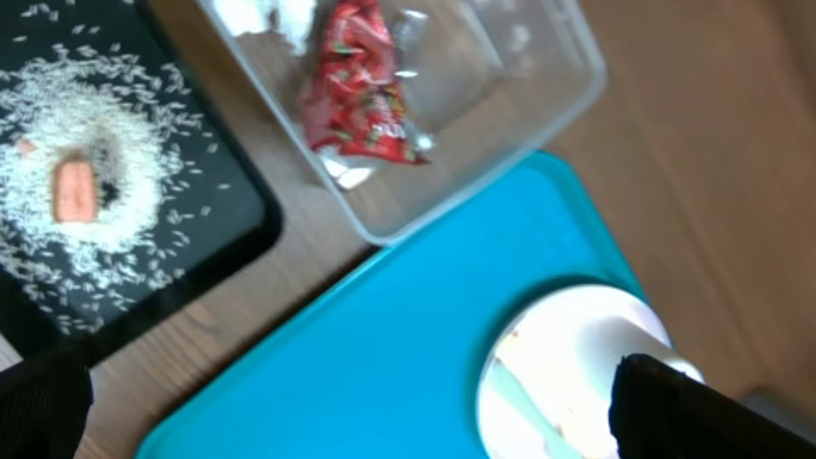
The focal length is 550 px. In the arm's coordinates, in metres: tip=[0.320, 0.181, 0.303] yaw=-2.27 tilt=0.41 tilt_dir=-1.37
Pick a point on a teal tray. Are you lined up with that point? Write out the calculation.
Teal tray: pixel (340, 405)
Going straight down, the gripper lands at: (237, 165)
Gap right in the image ≈ 0.077 m
Gap up in the image ≈ -0.193 m
Image right, in the arm's axes = (cos(yaw), sin(yaw)) = (cos(-2.27), sin(-2.27)) = (-0.644, -0.765)
Image up, in the arm's axes = (-sin(yaw), cos(yaw)) = (0.765, -0.644)
Move = gap right · image right + gap up · image up = 0.077 · (-0.644, -0.765) + (-0.193) · (0.765, -0.644) = (-0.197, 0.065) m
New position = tip + move = (0.320, 0.181) + (-0.197, 0.065) = (0.123, 0.246) m
Distance to move = √((-0.197)² + 0.065²) = 0.207 m
Lined up (within 0.02 m)? 0.207 ≥ 0.02, so no
